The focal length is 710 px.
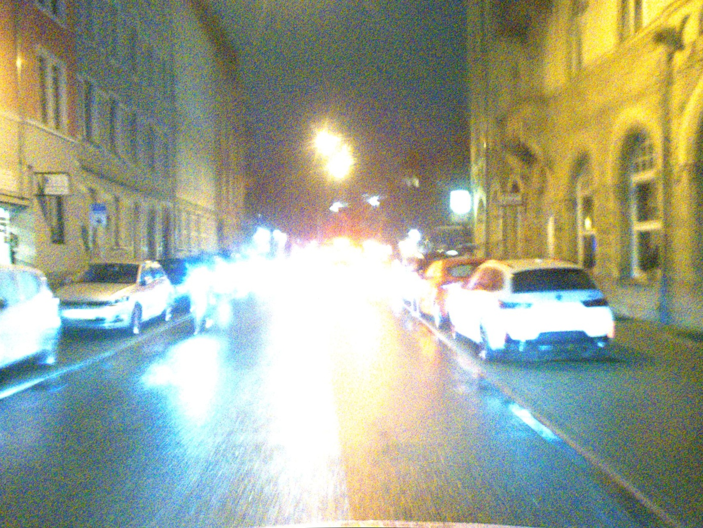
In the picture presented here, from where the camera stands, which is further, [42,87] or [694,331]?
[42,87]

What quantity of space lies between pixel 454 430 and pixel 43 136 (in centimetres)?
1847

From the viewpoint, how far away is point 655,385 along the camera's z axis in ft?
27.0

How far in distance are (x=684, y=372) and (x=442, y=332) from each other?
643 cm

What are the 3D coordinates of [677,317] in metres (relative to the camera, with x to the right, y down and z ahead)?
(5.75, 0.90, 12.43)

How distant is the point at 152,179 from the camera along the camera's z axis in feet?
111

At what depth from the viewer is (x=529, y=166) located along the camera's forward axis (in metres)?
22.0

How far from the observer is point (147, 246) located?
34274mm

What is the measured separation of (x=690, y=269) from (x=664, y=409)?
5851mm

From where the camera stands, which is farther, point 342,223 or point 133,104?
point 342,223

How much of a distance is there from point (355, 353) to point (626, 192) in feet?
23.2

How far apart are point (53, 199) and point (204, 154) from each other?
2373 cm

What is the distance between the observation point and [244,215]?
2515 inches

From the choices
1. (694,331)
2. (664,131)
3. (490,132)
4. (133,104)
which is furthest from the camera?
(133,104)

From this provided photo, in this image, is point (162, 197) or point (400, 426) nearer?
point (400, 426)

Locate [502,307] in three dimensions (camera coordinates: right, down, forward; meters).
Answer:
(2.21, 0.60, 10.32)

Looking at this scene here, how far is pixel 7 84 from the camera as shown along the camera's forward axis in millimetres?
19329

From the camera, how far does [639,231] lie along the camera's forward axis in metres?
15.1

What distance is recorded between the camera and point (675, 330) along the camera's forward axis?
11815mm

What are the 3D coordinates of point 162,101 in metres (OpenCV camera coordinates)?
(-9.45, -7.74, 35.54)

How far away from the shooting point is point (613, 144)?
50.3 ft

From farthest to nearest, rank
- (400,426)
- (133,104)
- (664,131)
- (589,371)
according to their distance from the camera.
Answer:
(133,104) > (664,131) > (589,371) > (400,426)

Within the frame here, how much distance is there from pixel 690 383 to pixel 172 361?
23.9 feet
